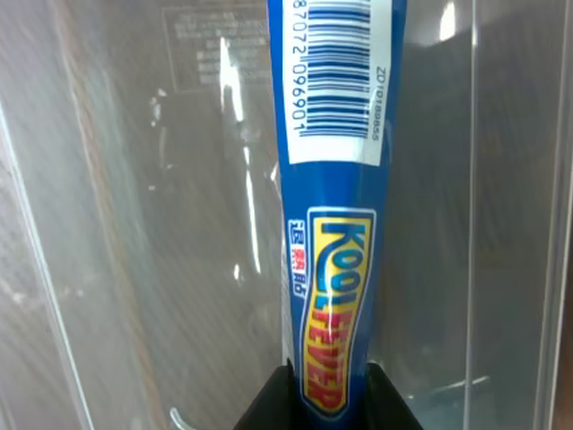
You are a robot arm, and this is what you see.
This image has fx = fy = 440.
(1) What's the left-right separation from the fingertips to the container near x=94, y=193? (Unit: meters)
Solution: I'd say 0.090 m to the left.
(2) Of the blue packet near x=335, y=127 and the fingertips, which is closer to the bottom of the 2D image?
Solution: The fingertips are nearer the bottom of the 2D image than the blue packet near x=335, y=127.
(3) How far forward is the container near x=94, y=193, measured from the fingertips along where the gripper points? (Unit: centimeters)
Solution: Approx. 8.6 cm.
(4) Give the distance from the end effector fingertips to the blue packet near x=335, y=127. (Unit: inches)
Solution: I estimate 2.3 in.
